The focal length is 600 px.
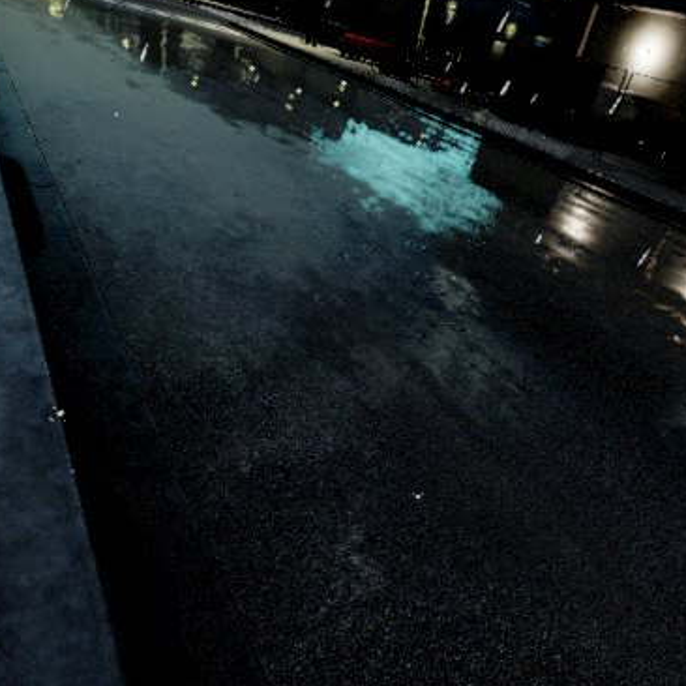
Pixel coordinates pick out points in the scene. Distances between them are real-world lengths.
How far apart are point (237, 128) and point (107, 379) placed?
7.71 meters

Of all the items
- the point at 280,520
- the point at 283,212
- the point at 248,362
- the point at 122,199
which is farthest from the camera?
the point at 283,212

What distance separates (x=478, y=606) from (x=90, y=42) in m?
15.7

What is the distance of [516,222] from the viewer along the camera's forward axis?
8703 mm

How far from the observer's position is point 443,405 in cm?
359

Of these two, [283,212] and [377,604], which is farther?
[283,212]

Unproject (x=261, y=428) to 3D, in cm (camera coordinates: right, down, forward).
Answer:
(-40, 44, 302)

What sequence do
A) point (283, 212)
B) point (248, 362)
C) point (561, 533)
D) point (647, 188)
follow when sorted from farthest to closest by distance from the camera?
point (647, 188) > point (283, 212) > point (248, 362) > point (561, 533)

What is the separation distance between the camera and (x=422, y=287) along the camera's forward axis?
540 centimetres

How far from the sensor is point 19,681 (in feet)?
4.60

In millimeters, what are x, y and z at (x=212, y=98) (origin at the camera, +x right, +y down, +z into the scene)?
(-2281, -4302, 11955)

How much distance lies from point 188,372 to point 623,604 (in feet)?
8.09

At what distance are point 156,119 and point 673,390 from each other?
7.69m

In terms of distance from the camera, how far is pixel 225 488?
2575mm

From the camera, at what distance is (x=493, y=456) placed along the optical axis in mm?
3197

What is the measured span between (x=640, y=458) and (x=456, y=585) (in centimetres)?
185

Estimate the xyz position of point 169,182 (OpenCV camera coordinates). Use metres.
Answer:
(-1.70, -1.54, 6.53)

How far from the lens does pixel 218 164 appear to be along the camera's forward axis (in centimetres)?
769

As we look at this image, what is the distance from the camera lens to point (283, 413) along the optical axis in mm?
3183

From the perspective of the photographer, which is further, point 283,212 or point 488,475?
point 283,212

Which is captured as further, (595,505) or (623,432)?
(623,432)

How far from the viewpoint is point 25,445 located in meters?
2.17

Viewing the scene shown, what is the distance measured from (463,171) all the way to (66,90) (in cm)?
642
